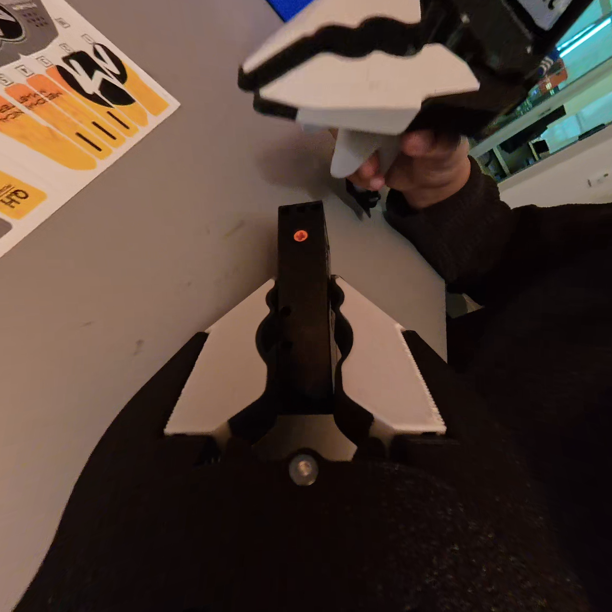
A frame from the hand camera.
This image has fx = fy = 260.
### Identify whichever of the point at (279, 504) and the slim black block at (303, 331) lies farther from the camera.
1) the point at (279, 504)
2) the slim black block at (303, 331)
2) the slim black block at (303, 331)

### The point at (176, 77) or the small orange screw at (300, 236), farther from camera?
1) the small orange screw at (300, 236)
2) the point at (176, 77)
2) the point at (176, 77)

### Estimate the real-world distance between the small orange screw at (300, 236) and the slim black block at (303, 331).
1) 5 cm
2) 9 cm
1) 5 cm

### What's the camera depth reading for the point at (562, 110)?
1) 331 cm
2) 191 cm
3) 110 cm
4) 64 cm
1) 331 cm

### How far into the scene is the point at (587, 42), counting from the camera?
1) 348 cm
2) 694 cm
1) 348 cm

